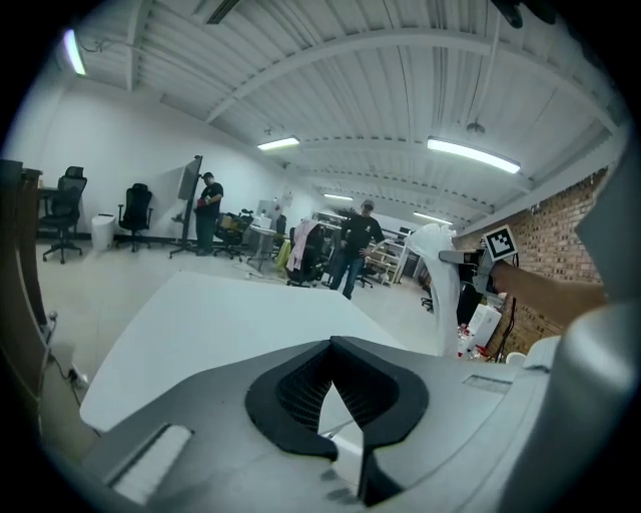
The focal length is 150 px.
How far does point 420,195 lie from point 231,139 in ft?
16.087

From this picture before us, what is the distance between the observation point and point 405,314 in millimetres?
2722

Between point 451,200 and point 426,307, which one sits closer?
point 451,200

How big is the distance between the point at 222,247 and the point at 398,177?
4.284 metres

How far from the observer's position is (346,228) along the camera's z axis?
233.5 cm

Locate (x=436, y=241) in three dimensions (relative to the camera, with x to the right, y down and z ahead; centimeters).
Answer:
(30.5, -4.8, 35.8)

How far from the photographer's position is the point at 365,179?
143.77 inches

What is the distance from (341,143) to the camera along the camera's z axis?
7.903 ft

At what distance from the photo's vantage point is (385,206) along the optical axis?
4833mm

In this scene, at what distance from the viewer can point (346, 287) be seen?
230.8cm

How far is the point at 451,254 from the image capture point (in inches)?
12.78

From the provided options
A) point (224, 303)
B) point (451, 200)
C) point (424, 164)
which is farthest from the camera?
point (451, 200)

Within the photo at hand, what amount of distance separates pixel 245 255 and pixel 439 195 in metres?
4.704

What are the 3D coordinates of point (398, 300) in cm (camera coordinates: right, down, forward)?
(185.0, 102.2, 351.6)

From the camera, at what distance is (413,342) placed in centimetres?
176.1

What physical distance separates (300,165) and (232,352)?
16.145 ft

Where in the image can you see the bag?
(437, 291)

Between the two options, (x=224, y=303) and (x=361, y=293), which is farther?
(x=361, y=293)
